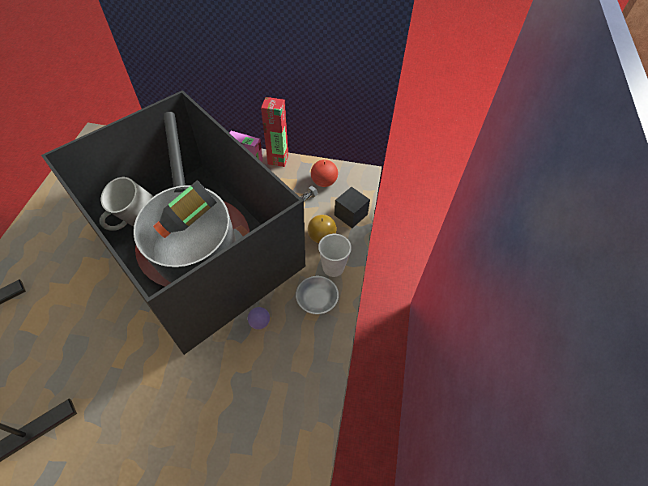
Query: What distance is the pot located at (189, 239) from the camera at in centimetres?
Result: 87.4 centimeters
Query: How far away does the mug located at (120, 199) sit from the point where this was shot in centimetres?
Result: 93.8 centimeters
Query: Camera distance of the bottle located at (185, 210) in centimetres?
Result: 76.6 centimeters
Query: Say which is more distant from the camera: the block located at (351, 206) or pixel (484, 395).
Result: the block located at (351, 206)
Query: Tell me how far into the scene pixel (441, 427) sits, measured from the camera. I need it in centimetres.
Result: 87.9 centimeters
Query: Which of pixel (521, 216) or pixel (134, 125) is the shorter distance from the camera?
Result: pixel (521, 216)
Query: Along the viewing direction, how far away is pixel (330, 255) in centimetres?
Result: 93.7 centimeters
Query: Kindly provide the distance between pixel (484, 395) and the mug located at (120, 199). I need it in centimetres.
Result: 80.4 centimeters
